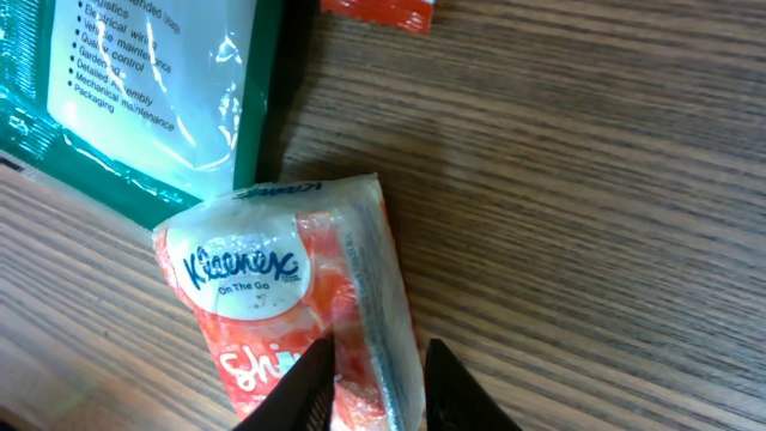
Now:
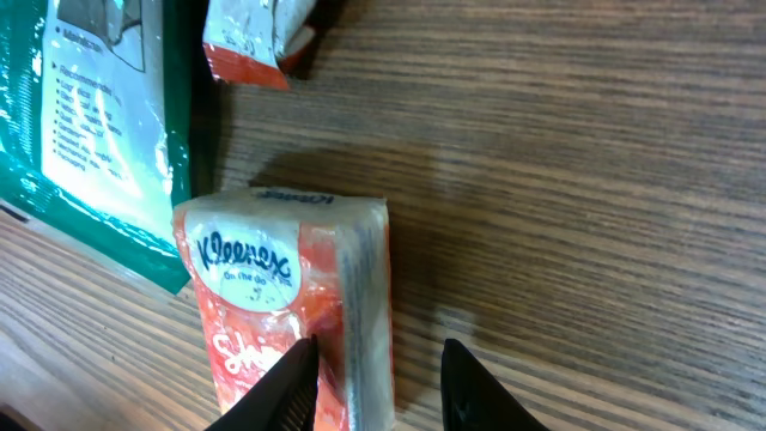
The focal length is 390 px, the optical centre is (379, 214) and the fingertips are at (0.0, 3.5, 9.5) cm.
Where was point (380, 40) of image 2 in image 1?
out of view
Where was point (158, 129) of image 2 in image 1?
[235, 66]
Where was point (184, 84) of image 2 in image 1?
[278, 10]
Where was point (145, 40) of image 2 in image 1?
out of view
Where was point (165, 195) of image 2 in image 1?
[227, 151]
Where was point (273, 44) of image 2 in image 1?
out of view
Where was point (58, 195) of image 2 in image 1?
[62, 140]
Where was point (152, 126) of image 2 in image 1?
[226, 61]
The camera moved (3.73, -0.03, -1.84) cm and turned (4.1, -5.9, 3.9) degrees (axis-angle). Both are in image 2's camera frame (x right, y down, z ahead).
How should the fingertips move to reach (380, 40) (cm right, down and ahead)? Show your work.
Match in image 1: out of view, so can't triangulate
Depth ≈ 8.8 cm
Right of the camera = (x − centre x) × depth / focal length = (380 − 379) × 8.8 / 390 = 0.0 cm
Down from the camera = (y − centre y) × depth / focal length = (40 − 214) × 8.8 / 390 = -3.9 cm
From the fingertips = (right, down, depth) − fingertips = (0.0, -3.9, 8.8) − (0.0, 3.5, 9.5) = (0.0, -7.4, -0.7) cm
Would closing now pinch that exact spot? no
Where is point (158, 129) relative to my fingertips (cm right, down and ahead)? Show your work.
Match in image 1: (235, 66)
Lens distortion: small
Corrected for the turn = (235, 66) rotated by (-4.1, 5.9, -3.9) degrees = (274, 109)
Parallax in x = 274 − 158 = 116 px
Pixels from centre = 274 − 379 = -105 px
Depth = (focal length × move right − pixels from centre × move ahead) / parallax = (390 × 3.73 − (-105) × (-1.84)) / 116 = (1454.7 − 193.2) / 116 = 1261.5 / 116 = 10.9 cm
Right of the camera = (x − centre x) × depth / focal length = (158 − 379) × 10.9 / 390 = -6.2 cm
Down from the camera = (y − centre y) × depth / focal length = (129 − 214) × 10.9 / 390 = -2.4 cm
From the fingertips = (right, down, depth) − fingertips = (-6.2, -2.4, 10.9) − (0.0, 3.5, 9.5) = (-6.2, -5.9, 1.4) cm
Would closing now pinch that exact spot? no
